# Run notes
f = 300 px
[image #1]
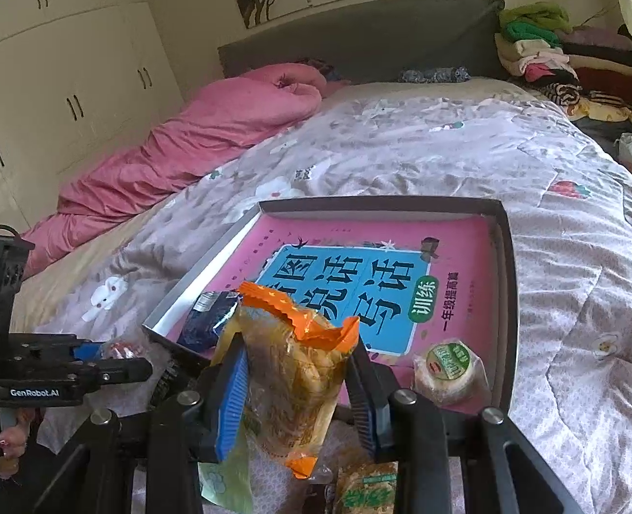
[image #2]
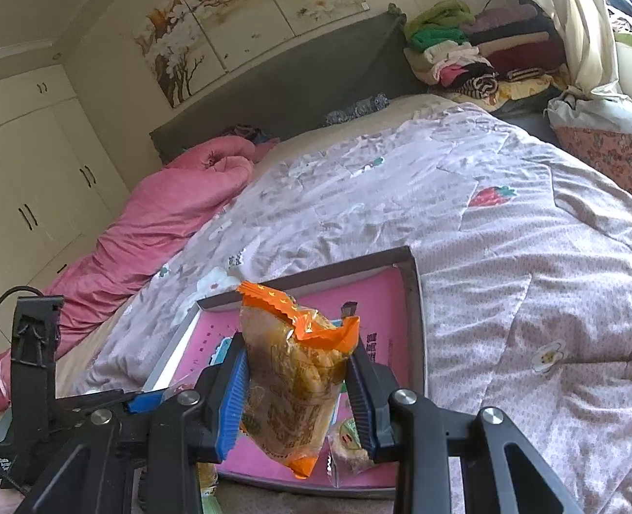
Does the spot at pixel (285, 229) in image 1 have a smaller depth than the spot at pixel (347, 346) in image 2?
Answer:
No.
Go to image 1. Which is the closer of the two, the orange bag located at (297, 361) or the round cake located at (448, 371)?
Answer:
The orange bag.
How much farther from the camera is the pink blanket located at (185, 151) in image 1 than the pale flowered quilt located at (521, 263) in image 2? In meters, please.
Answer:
0.493m.
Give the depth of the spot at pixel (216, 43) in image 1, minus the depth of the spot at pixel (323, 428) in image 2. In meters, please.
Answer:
1.950m.
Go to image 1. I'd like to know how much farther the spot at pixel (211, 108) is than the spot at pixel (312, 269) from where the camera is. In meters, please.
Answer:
Approx. 0.426m.
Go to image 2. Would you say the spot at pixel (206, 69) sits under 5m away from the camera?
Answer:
Yes.
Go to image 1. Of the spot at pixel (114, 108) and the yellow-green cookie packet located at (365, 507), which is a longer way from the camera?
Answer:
The spot at pixel (114, 108).
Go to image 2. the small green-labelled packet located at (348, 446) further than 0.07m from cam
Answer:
Yes.
